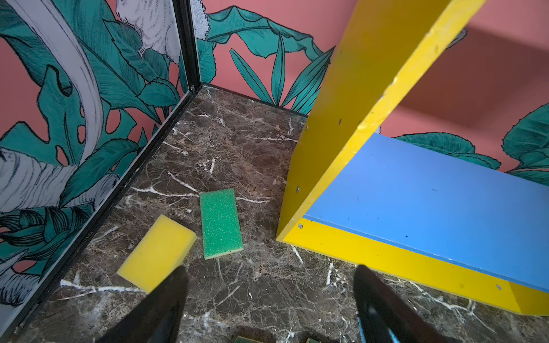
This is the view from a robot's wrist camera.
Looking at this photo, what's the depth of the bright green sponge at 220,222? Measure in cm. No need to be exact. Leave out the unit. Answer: 36
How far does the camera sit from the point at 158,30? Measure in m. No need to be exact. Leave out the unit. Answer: 0.43
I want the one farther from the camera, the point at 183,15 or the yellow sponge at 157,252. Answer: point at 183,15
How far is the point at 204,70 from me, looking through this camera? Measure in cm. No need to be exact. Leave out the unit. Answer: 60
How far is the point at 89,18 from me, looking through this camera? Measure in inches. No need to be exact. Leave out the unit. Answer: 11
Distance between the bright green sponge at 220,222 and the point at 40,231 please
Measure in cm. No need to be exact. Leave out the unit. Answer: 28
